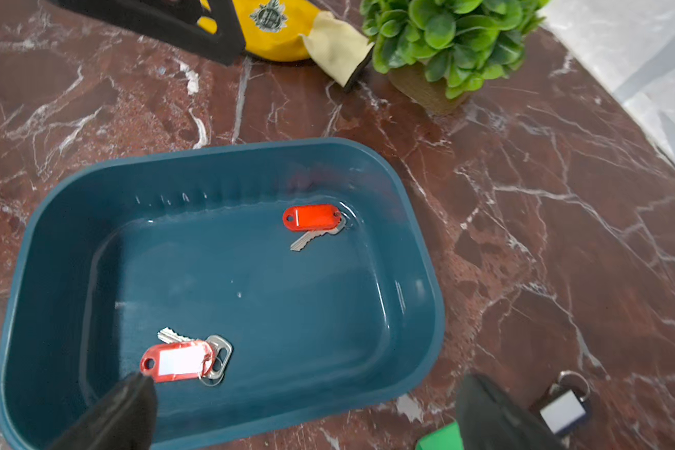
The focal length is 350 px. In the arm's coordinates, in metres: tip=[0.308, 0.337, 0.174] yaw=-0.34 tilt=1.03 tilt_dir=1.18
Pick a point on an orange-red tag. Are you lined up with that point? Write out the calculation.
Orange-red tag: at (170, 361)
Spot straight below the gripper: (291, 404)
Gap right in the image ≈ -0.080 m
Gap up in the image ≈ 0.026 m
Image right, in the arm's axes = (cos(yaw), sin(yaw)) = (cos(-0.34), sin(-0.34)) = (0.943, -0.333)
Image up, in the arm's axes = (-sin(yaw), cos(yaw)) = (0.333, 0.943)
Move = gap right × image right + gap up × image up = -0.080 × (0.943, -0.333) + 0.026 × (0.333, 0.943) = (-0.067, 0.051) m
New position = tip + move = (0.308, 0.337) + (-0.067, 0.051) = (0.241, 0.388) m
Distance to move = √((-0.067)² + 0.051²) = 0.084 m
Lined up (within 0.02 m)? 0.084 ≥ 0.02, so no
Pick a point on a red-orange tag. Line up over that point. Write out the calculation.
Red-orange tag: at (307, 218)
Spot straight below the gripper: (291, 404)
Gap right in the image ≈ 0.012 m
Gap up in the image ≈ 0.131 m
Image right, in the arm's axes = (cos(yaw), sin(yaw)) = (cos(-0.34), sin(-0.34)) = (0.943, -0.333)
Image up, in the arm's axes = (-sin(yaw), cos(yaw)) = (0.333, 0.943)
Move = gap right × image right + gap up × image up = 0.012 × (0.943, -0.333) + 0.131 × (0.333, 0.943) = (0.055, 0.120) m
New position = tip + move = (0.308, 0.337) + (0.055, 0.120) = (0.363, 0.457) m
Distance to move = √(0.055² + 0.120²) = 0.132 m
Already lined up (within 0.02 m)? 0.132 ≥ 0.02, so no
